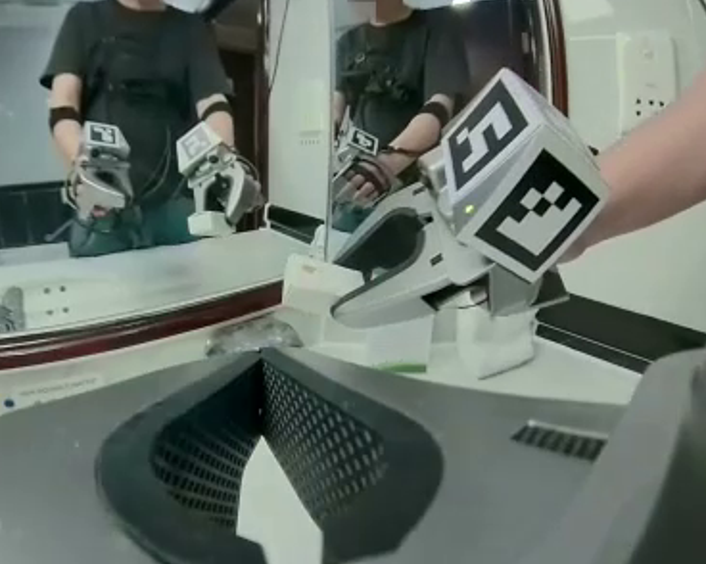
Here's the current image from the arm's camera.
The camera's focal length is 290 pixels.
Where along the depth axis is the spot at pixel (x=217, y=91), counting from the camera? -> roughly 63.6cm
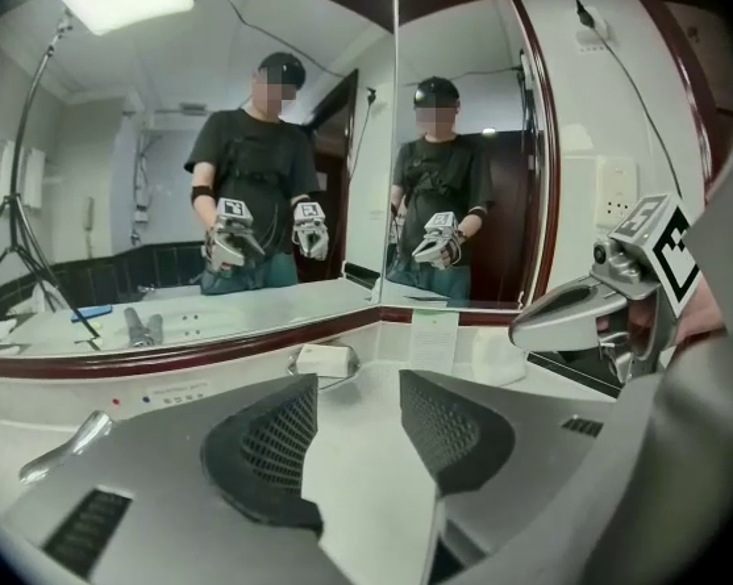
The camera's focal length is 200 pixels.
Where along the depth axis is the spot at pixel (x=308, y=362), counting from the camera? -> roughly 27.9cm
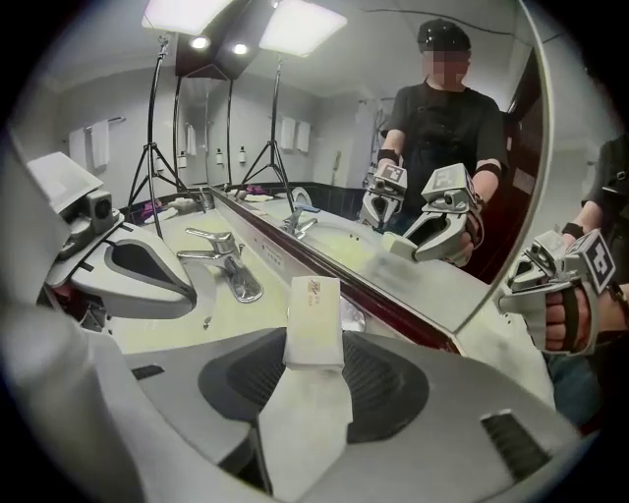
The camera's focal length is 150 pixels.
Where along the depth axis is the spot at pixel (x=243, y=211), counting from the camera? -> roughly 44.9cm
